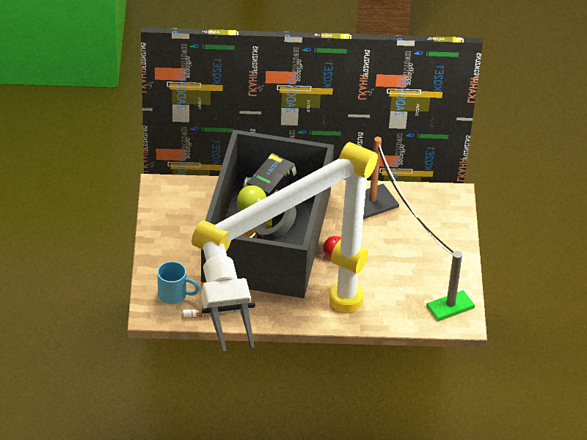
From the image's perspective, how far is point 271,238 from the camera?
16.062 feet

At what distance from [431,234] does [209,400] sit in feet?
3.524

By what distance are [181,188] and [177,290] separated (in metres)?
0.405

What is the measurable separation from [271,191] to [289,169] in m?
0.076

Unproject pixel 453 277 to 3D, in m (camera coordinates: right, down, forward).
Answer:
(0.386, 0.139, 4.837)

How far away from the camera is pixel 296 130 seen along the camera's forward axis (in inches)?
214.60

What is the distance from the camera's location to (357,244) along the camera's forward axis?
476.4 cm

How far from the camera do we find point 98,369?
225.61 inches

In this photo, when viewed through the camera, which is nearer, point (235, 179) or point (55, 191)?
point (235, 179)

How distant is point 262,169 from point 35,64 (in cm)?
168.7

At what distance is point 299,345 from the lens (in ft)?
19.104

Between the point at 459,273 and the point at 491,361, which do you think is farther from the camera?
the point at 491,361

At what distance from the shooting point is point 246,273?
4909 millimetres

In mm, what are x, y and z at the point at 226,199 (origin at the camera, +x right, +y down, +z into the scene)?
(-170, -53, 5081)

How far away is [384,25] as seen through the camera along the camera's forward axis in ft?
22.021

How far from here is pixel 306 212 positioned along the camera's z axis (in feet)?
16.865

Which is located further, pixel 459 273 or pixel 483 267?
pixel 483 267
